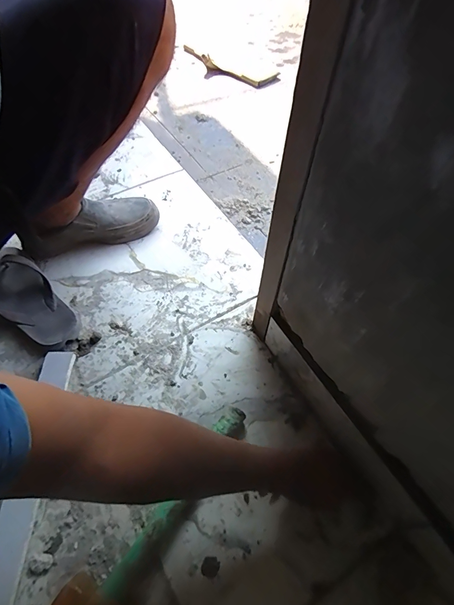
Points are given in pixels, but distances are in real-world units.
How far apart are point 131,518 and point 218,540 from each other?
11.9cm

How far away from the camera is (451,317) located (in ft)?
0.882

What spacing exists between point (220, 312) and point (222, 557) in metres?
0.365

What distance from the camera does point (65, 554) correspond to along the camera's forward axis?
452 millimetres

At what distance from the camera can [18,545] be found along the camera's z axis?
0.452 metres

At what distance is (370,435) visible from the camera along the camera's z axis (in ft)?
1.414

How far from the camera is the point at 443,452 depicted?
32.7 cm

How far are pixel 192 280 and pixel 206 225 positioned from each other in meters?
0.148

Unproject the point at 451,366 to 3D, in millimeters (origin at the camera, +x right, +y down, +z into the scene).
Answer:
(180, 51, 284)

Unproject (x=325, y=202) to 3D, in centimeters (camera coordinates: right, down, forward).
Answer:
(9.0, -9.1, 32.4)

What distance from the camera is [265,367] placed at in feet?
1.956

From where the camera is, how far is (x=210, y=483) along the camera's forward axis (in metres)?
0.365

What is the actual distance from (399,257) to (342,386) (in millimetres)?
214

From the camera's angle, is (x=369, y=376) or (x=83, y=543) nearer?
(x=369, y=376)

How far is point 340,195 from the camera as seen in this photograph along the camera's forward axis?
0.304 meters

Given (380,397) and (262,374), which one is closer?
(380,397)

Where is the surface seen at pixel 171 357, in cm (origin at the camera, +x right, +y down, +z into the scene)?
(-9.4, 9.3, 60.2)

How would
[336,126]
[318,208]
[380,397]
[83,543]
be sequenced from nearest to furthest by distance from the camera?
[336,126], [318,208], [380,397], [83,543]

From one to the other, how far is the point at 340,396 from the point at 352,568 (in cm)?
21.9

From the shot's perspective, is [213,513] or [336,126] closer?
[336,126]

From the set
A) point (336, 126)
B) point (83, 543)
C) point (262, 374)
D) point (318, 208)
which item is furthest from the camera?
point (262, 374)

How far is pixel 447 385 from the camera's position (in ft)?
0.961

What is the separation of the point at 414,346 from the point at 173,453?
0.243 meters
